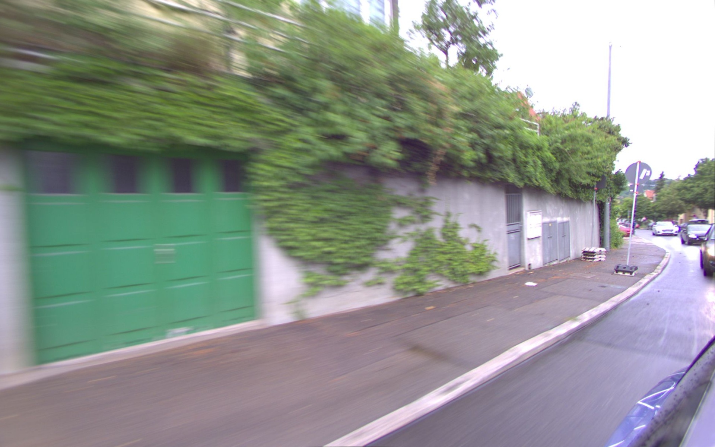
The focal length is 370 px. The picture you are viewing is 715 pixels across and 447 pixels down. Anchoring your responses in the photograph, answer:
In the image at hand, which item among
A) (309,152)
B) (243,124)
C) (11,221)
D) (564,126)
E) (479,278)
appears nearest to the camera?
(11,221)

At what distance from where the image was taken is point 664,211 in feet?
247

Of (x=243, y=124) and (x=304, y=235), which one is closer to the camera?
(x=243, y=124)

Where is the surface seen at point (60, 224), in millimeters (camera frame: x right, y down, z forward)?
(-2905, 45, 3678)

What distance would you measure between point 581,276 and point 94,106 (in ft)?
32.6

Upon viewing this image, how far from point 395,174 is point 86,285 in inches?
177

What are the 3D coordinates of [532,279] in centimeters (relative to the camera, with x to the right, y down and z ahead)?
(418, 134, 860)

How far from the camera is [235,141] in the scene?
4379 millimetres

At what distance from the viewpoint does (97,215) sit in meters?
3.87

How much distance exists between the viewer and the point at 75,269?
12.3ft

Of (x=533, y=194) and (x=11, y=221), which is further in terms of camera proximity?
(x=533, y=194)

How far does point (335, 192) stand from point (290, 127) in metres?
1.10

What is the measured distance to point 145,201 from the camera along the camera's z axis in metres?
4.13

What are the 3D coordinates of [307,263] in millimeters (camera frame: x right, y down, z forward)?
(-636, 603, 5194)

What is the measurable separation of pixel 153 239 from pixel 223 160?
1.23 meters

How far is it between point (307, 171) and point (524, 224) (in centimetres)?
736

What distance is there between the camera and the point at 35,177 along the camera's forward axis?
394 cm

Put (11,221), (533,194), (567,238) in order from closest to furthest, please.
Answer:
1. (11,221)
2. (533,194)
3. (567,238)

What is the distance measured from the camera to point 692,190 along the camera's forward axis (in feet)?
178

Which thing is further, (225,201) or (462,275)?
(462,275)

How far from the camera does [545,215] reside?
11.0 m

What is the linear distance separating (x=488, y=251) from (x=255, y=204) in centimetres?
569

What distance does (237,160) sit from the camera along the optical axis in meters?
4.78
